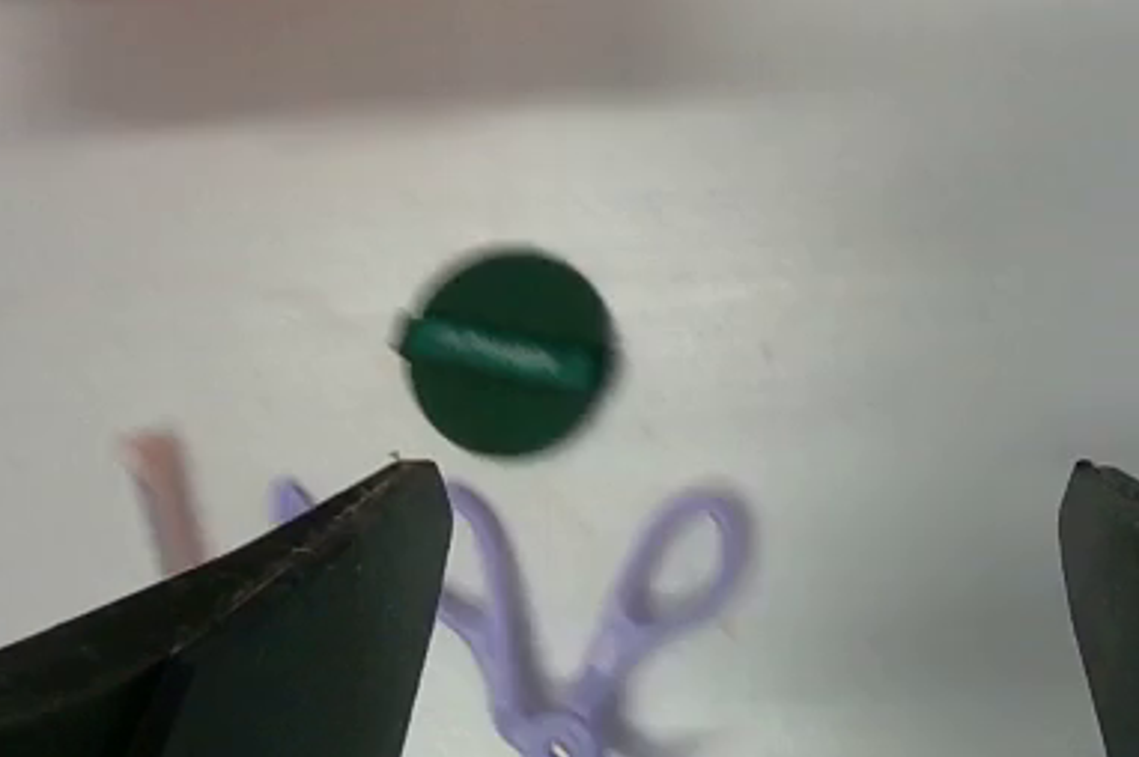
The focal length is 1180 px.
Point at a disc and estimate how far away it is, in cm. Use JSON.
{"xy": [508, 350], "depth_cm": 29.0}
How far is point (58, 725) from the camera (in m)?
0.07
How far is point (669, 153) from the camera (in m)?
0.29
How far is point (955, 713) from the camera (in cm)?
27.7
